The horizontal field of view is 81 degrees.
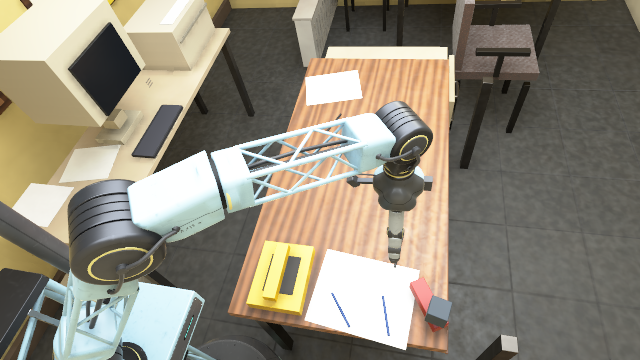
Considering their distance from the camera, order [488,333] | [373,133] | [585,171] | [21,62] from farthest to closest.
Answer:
[585,171]
[488,333]
[21,62]
[373,133]

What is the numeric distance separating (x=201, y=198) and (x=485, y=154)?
94.61 inches

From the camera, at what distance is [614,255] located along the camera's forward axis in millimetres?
2027

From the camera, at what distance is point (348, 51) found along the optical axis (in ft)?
7.196

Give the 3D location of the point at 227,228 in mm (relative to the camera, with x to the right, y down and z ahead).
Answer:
(-606, 317, 2460)

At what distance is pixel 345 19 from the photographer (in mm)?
3458

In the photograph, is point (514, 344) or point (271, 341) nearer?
point (514, 344)

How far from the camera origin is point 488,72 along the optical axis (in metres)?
2.215

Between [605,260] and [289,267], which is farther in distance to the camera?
[605,260]

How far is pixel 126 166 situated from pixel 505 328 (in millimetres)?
2061

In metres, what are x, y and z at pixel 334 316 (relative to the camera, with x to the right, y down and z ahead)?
(0.049, 0.458, 1.261)

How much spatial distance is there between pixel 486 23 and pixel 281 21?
194.4 cm

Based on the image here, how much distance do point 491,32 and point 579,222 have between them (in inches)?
50.54

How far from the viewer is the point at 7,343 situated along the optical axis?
2.444 ft

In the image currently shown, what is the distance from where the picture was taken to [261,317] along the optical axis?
129.6 centimetres

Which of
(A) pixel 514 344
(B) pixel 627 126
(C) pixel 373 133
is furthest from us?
(B) pixel 627 126

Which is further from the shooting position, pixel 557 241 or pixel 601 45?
pixel 601 45

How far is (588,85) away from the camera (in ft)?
9.052

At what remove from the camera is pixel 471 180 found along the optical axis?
2422 mm

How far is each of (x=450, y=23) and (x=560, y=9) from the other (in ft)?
3.107

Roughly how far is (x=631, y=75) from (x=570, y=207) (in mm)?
1342

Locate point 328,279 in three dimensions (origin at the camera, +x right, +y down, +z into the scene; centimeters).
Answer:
(3.0, 35.5, 133.9)

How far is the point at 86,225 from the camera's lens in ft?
1.557
